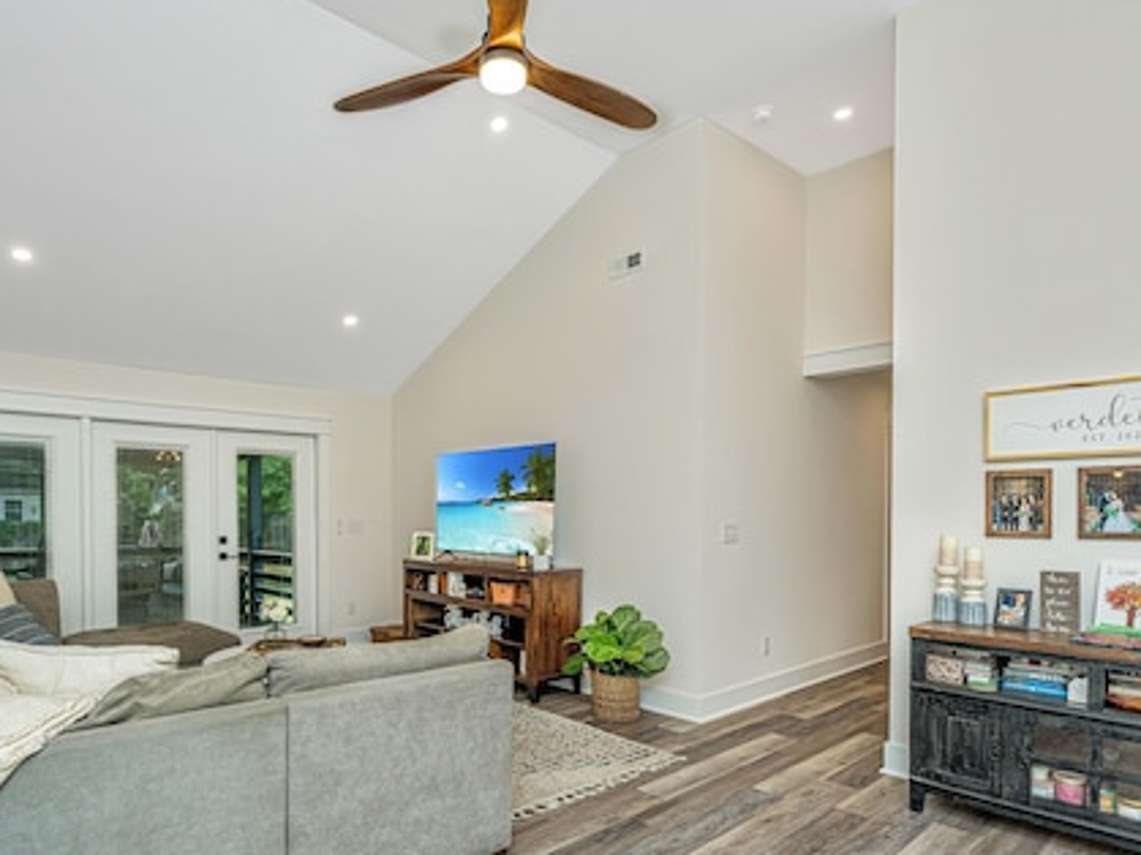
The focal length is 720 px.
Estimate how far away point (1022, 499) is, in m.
3.096
